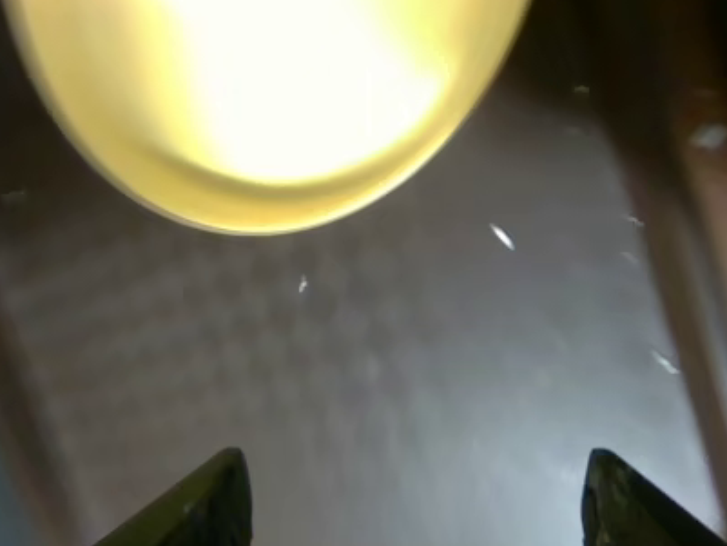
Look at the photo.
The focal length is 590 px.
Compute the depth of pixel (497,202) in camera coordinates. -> 179 millimeters.
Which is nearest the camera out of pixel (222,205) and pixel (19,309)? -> Pixel (222,205).
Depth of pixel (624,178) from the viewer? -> 163 millimeters.
